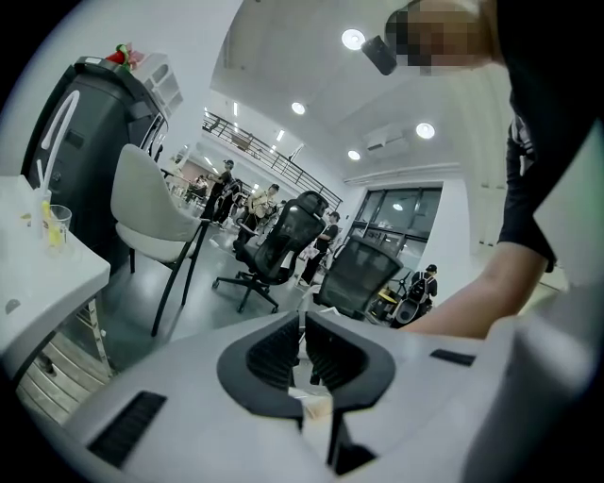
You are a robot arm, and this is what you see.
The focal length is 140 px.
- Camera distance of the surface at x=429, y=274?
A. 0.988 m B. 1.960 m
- B
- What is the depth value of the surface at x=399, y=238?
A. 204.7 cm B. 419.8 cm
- B
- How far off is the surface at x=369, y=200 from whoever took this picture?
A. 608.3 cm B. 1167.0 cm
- A
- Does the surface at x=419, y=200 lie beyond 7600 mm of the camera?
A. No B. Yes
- A
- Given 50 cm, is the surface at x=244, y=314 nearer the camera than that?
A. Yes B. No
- B
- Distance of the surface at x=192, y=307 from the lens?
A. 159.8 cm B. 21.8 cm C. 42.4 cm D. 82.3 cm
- D
